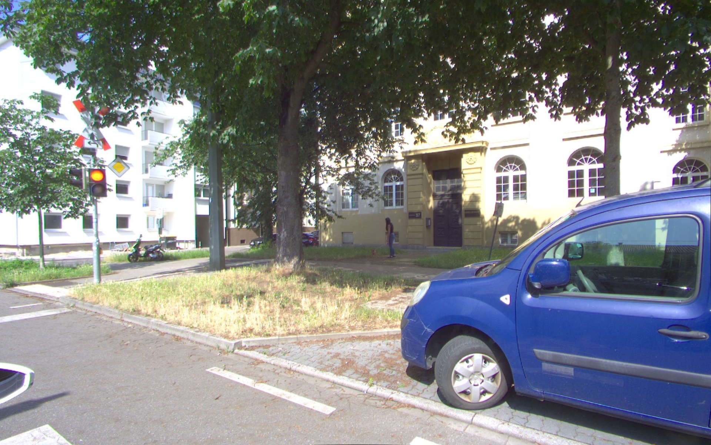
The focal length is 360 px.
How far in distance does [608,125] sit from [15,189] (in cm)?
1847

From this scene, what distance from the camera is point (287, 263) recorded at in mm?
9774

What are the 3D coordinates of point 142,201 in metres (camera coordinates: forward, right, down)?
(31.90, -18.78, -2.36)

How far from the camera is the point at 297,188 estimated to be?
32.8 feet

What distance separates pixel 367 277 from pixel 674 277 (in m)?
6.52

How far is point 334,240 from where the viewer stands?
80.3 feet

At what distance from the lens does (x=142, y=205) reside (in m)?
31.9

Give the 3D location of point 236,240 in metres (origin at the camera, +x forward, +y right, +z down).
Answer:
(37.34, -12.28, 1.08)

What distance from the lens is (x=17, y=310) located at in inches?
269

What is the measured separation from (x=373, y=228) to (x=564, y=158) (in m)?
10.8

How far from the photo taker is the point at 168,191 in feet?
112

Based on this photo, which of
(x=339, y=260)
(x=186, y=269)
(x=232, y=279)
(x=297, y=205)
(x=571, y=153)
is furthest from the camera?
(x=571, y=153)

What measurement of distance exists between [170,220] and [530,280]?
120 ft

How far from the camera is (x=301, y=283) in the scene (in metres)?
8.47

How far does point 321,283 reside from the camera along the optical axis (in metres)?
8.60

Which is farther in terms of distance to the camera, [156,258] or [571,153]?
[156,258]

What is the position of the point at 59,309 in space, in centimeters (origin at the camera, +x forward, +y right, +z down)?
(696, -567, 146)

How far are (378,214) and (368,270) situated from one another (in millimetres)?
11407

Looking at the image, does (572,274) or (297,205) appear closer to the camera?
(572,274)

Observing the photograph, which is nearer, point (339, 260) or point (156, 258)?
point (339, 260)

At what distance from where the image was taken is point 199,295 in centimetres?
717

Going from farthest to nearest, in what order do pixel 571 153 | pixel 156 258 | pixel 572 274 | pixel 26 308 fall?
pixel 156 258 → pixel 571 153 → pixel 26 308 → pixel 572 274

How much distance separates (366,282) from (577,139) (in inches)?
546
